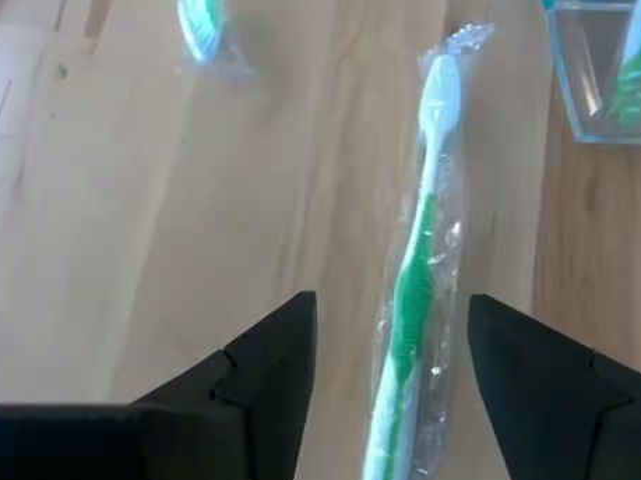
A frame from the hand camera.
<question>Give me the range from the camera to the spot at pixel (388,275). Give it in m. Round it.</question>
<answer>approximately 0.16 m</answer>
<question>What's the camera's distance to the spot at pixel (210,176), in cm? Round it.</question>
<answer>approximately 17 cm</answer>
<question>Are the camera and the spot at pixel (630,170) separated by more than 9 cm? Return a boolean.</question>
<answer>true</answer>
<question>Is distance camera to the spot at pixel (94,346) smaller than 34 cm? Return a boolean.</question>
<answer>true</answer>
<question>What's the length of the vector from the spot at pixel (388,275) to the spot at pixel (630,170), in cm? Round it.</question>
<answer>approximately 10 cm</answer>
